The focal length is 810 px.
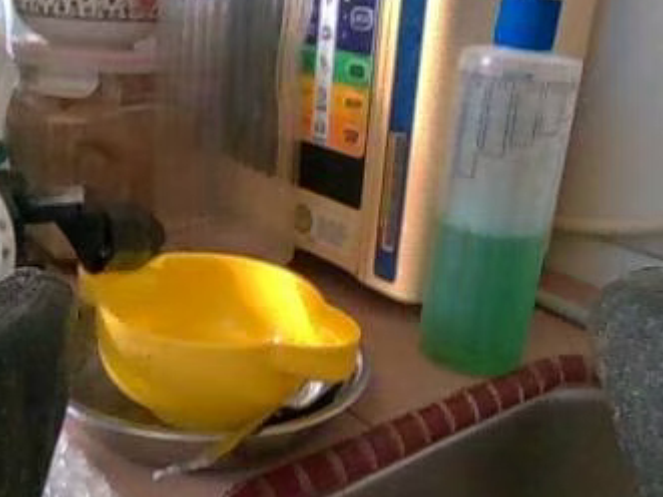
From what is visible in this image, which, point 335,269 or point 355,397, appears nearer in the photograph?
point 355,397

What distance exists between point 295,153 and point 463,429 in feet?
0.694

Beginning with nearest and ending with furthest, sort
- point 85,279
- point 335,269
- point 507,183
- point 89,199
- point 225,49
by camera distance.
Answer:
1. point 89,199
2. point 85,279
3. point 507,183
4. point 225,49
5. point 335,269

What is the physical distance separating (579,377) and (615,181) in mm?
161

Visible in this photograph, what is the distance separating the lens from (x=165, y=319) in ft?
1.319

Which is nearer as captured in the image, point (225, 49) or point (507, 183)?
point (507, 183)

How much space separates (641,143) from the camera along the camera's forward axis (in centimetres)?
55.0

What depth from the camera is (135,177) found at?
1.711ft

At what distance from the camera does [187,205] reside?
0.549 meters

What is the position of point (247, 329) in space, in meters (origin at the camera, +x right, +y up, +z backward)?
(-0.044, -0.041, -0.409)

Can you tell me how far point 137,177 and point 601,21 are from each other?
1.088ft

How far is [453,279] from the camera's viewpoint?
0.438m

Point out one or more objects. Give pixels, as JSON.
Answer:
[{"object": "bowl", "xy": [207, 333]}]

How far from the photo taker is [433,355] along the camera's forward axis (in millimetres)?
458

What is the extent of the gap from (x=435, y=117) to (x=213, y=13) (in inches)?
5.85

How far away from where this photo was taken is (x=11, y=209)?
0.288 meters

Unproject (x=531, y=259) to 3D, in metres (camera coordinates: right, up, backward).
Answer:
(0.105, -0.006, -0.431)

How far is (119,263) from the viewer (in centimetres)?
33.5
